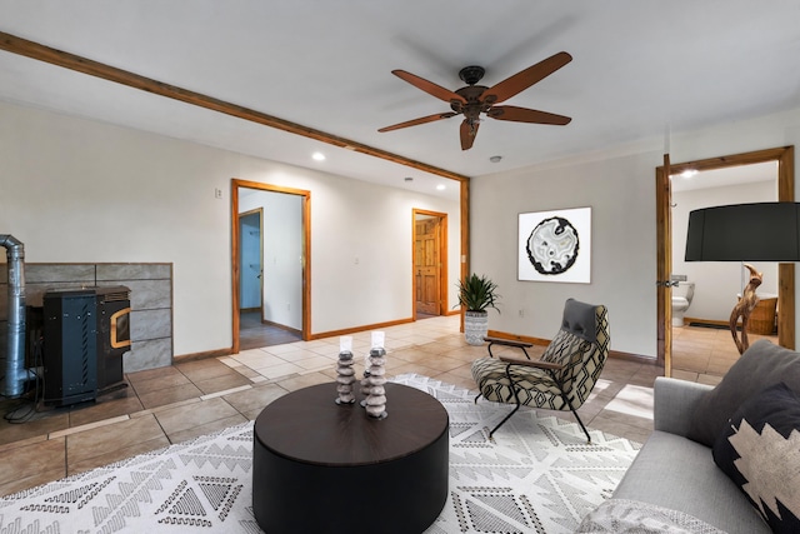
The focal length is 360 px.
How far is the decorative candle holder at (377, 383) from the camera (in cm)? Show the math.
Opposite edges: (374, 348), (375, 418)
Physical size ~ 35.4 cm
Size in pixels = sqrt((375 - 374)**2 + (418 - 348)**2) = 70 px
Distance = focal length * physical size / size in pixels = 360 * 35.4 / 70 = 182.1 cm
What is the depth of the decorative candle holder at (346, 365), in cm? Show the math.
Opposite edges: (347, 335), (345, 404)
Physical size ~ 37.1 cm
Size in pixels = sqrt((347 - 345)**2 + (404 - 335)**2) = 69 px
Distance = focal length * physical size / size in pixels = 360 * 37.1 / 69 = 193.6 cm
